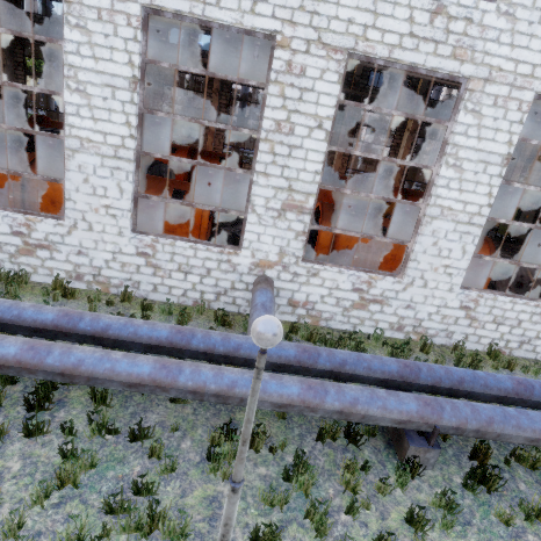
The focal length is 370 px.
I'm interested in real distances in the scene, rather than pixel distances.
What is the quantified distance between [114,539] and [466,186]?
9754mm

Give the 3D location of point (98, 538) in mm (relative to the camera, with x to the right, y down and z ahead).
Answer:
(-1992, 3094, 4526)

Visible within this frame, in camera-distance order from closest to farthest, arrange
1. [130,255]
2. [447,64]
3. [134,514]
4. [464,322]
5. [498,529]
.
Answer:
[134,514] → [498,529] → [447,64] → [130,255] → [464,322]

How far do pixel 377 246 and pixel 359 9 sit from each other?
7.22 metres

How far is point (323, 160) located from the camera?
29.1 feet

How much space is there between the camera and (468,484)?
6.40 metres

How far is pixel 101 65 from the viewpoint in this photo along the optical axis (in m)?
8.13

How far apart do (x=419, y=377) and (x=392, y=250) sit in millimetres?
6433

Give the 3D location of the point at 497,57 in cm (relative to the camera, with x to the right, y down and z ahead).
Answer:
(510, -479, 797)

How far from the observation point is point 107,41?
7.94 m

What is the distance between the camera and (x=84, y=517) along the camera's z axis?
5067 millimetres

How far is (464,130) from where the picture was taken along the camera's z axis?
858cm

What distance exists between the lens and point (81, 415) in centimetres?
652

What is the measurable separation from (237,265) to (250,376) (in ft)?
14.0

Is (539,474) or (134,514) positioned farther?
(539,474)

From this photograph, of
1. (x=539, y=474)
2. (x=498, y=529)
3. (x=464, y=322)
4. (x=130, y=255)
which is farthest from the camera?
(x=464, y=322)

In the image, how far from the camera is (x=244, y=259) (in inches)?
390

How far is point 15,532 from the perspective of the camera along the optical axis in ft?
15.1

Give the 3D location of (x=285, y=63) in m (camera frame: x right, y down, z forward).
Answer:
(0.34, -4.63, 8.07)

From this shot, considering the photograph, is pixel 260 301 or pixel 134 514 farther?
pixel 260 301

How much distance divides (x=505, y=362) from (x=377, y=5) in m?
9.91

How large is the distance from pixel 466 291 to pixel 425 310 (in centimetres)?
121

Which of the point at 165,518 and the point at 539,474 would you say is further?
the point at 539,474
